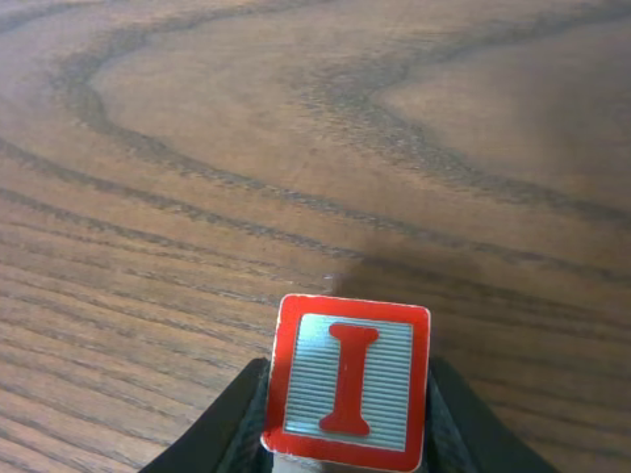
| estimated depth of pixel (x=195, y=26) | 162 mm. |
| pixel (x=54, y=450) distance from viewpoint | 126 mm. |
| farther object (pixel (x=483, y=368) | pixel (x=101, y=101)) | Pixel (x=101, y=101). |
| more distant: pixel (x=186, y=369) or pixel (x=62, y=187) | Pixel (x=62, y=187). |
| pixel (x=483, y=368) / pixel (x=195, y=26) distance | 153 mm. |
